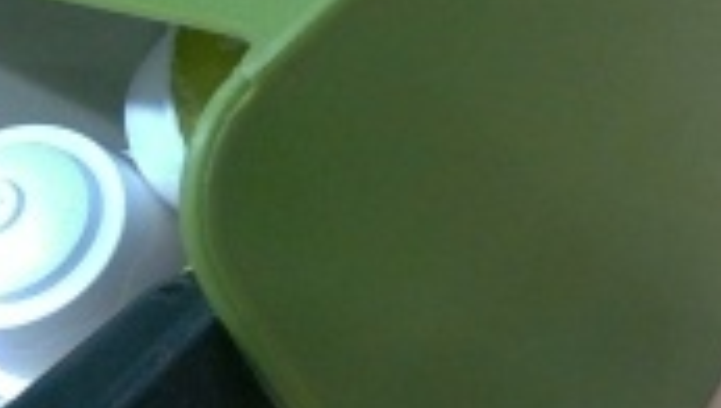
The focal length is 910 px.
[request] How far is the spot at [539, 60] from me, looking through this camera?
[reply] approx. 11 cm
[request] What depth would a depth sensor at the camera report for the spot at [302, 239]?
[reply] approx. 8 cm
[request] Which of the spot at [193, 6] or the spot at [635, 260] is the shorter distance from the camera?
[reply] the spot at [193, 6]
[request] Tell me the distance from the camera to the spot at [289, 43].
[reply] approx. 8 cm
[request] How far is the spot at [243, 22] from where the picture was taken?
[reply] approx. 8 cm
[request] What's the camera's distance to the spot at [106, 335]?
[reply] approx. 8 cm
